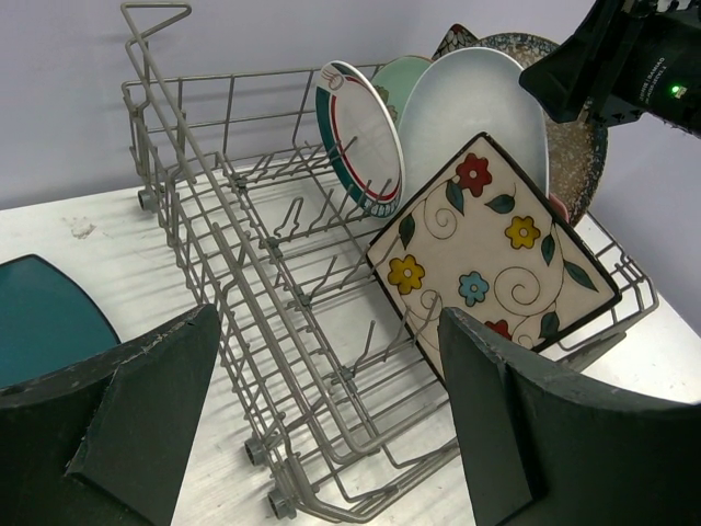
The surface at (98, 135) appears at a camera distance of 0.49 meters.
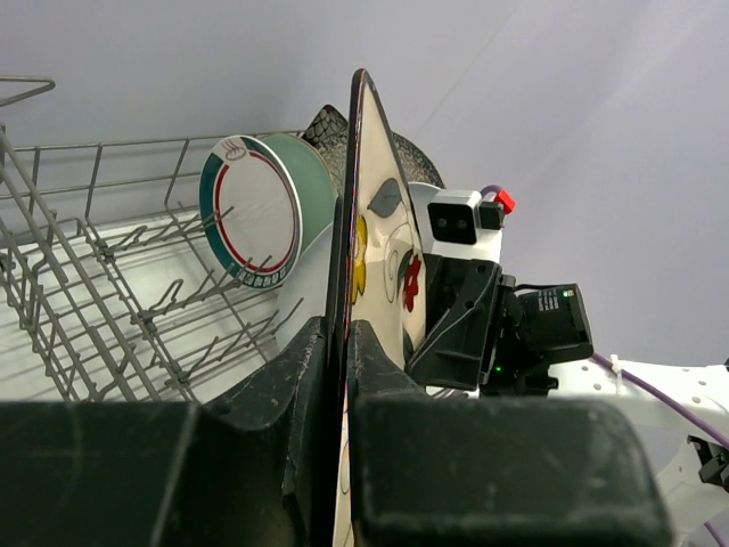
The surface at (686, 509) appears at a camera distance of 0.51 meters.
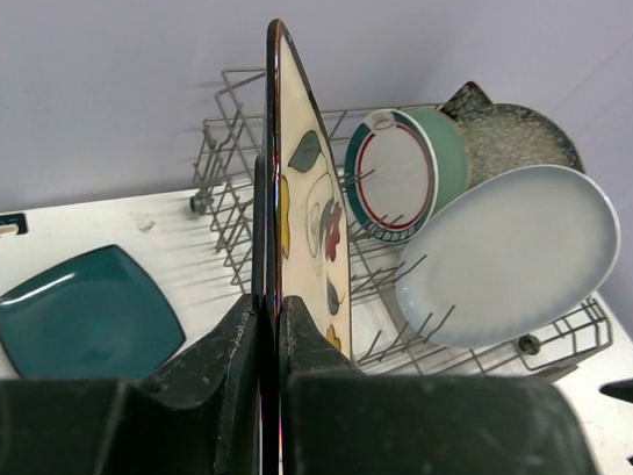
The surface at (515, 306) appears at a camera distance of 0.59 meters.
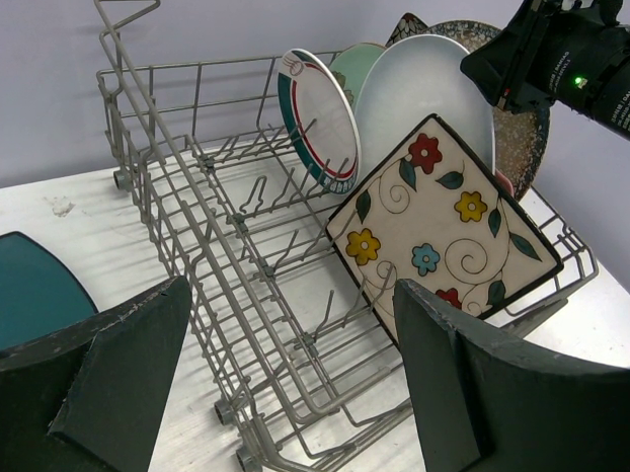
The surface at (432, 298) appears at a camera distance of 0.12 meters.
